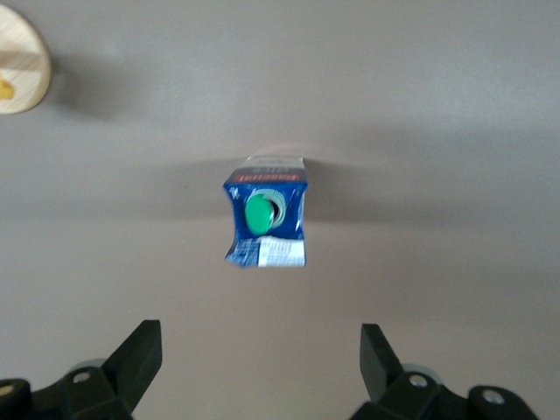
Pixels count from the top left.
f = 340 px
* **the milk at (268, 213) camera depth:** 27.1 centimeters
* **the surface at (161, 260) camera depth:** 50.8 centimeters
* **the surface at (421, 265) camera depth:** 50.6 centimeters
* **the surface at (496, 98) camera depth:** 43.6 centimeters
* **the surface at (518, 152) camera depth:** 45.6 centimeters
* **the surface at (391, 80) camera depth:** 43.1 centimeters
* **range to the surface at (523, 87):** 43.2 centimeters
